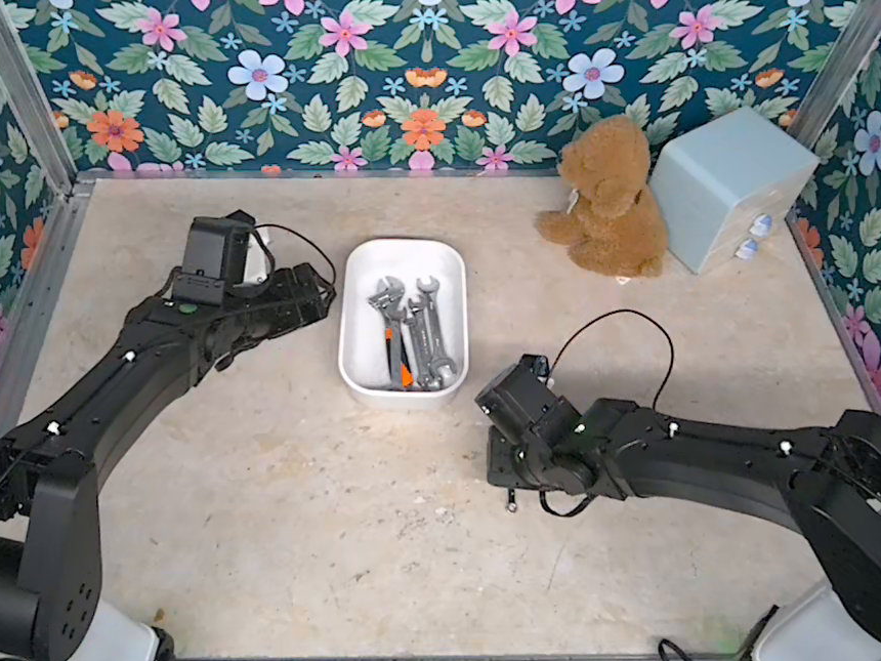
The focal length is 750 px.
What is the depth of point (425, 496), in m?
0.896
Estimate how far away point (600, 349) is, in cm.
102.3
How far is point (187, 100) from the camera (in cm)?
115.5
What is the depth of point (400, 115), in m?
1.182
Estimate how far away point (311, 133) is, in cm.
120.2
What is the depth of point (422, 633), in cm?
80.2
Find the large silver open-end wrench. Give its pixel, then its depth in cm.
(439, 368), 98.6 cm
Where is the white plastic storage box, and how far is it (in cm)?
(362, 326), 104.3 cm
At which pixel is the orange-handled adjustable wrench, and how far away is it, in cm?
(387, 295), 106.1 cm
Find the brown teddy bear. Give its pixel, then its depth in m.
(612, 223), 1.037 m
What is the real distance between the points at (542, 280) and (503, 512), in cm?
35.3
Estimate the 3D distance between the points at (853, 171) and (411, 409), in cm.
73.3
